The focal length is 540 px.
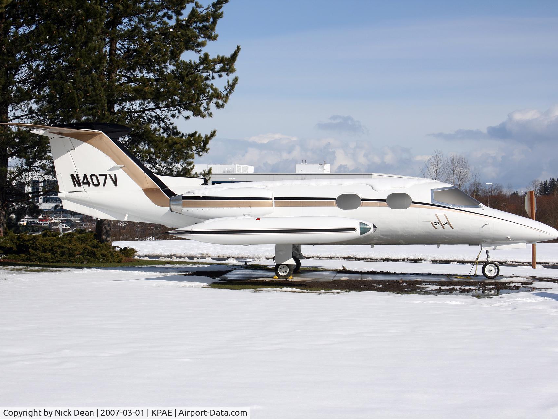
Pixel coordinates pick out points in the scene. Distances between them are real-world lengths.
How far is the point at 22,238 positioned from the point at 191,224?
29.5ft

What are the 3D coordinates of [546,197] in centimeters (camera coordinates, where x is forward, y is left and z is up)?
(7658, -3827, 171)

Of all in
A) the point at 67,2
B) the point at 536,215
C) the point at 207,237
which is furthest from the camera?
the point at 536,215

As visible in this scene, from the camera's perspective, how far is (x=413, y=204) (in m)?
16.1

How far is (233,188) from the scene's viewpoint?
16.8 m

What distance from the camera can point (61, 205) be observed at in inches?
839

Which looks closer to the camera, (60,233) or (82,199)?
(82,199)

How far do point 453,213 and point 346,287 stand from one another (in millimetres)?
4141

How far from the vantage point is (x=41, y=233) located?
22.9 metres

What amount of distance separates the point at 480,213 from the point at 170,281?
9415 mm

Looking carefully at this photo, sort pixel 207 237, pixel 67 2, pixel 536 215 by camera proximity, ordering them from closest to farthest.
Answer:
pixel 207 237 < pixel 67 2 < pixel 536 215

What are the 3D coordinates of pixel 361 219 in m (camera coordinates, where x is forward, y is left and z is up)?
(16.21, -2.50, -0.30)

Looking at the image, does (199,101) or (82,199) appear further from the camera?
(199,101)

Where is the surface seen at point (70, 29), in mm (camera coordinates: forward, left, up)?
(21993, 8547, 7359)

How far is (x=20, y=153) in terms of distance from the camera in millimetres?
21341

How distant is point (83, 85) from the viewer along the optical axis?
20865mm

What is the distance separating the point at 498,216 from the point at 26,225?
1098 inches

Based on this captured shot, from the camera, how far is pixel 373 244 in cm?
1698

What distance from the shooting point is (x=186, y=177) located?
17.5m

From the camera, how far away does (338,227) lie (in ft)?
49.8

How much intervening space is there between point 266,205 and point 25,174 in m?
12.3

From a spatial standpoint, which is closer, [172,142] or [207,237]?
[207,237]

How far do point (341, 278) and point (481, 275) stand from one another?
4967 mm
